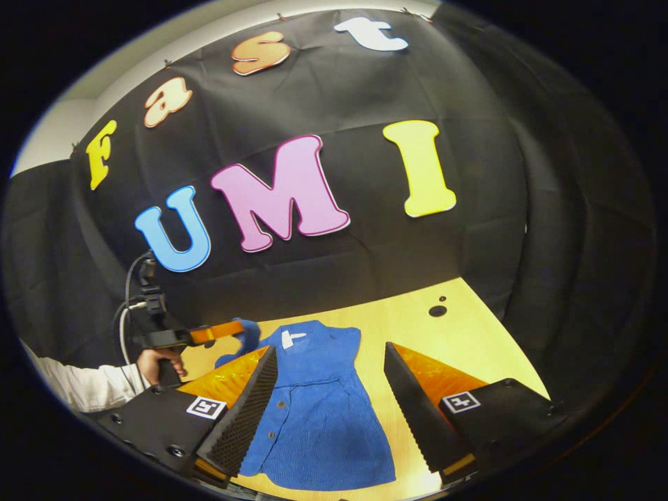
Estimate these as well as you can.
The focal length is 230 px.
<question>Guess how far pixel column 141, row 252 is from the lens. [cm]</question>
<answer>55.4</answer>
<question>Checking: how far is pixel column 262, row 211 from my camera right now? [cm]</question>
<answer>59.9</answer>
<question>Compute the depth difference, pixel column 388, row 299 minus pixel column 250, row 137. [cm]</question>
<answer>21.9</answer>
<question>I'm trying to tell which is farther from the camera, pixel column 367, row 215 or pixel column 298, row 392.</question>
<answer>pixel column 367, row 215</answer>
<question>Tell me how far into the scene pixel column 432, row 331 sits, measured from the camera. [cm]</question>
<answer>52.2</answer>
